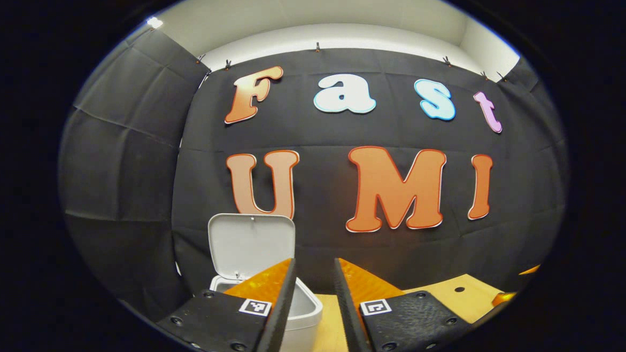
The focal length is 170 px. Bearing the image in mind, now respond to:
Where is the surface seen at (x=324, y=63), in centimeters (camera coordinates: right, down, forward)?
(5.6, -62.7, 67.3)

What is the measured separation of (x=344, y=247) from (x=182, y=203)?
76.0 cm

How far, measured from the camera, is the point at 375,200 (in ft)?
1.83

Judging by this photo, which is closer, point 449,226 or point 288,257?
point 288,257

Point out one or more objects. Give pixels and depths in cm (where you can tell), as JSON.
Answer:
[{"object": "raised lid", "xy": [251, 246], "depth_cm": 37.2}, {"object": "bin", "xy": [304, 313]}]

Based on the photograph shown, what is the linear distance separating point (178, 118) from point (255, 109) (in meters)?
0.45

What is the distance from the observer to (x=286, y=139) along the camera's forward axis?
660 millimetres

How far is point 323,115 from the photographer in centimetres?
64.1

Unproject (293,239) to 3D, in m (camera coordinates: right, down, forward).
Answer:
(-0.052, 0.189, 0.417)

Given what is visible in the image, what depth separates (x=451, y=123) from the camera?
0.52m

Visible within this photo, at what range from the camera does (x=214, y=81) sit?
78.1cm

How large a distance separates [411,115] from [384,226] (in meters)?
0.50

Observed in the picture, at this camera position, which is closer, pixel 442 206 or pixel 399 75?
pixel 442 206

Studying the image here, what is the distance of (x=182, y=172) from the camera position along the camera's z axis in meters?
0.67

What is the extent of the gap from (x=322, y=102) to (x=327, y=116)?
0.275ft

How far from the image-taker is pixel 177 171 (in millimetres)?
662

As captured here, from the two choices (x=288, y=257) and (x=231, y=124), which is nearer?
(x=288, y=257)

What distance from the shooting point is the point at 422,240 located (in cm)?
52.3
